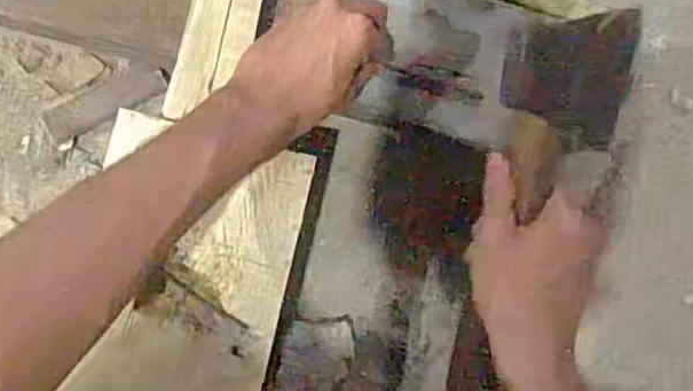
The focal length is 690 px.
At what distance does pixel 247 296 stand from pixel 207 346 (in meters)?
0.042

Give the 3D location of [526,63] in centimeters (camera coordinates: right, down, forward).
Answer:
(13.8, -10.3, 54.1)

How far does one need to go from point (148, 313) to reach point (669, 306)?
18.87 inches

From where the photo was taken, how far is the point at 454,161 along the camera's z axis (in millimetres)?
588

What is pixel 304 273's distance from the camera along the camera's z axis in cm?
59.7

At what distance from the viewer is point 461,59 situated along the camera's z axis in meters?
0.539

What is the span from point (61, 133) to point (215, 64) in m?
0.161

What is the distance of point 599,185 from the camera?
0.669 metres

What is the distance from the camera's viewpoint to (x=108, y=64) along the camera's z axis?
53.1 cm

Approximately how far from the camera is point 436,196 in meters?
0.597

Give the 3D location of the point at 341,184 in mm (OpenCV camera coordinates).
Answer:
(-6, -11, 592)

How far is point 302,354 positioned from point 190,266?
0.152 m

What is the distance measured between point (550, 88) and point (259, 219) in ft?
0.821

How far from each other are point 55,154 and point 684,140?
0.555 metres

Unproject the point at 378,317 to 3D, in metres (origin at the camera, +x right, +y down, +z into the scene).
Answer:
(0.025, 0.102, 0.610)

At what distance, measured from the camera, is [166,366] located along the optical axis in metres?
0.456

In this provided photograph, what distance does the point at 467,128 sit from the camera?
1.802ft

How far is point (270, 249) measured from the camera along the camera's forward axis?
46.5 cm
